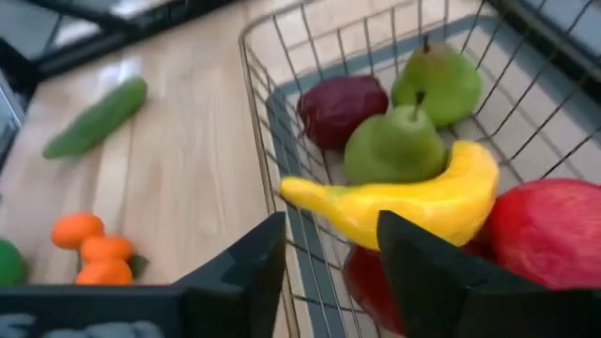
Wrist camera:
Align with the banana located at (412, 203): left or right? From what I can see, right.
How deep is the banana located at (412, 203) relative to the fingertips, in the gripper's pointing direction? Still 3.2 centimetres.
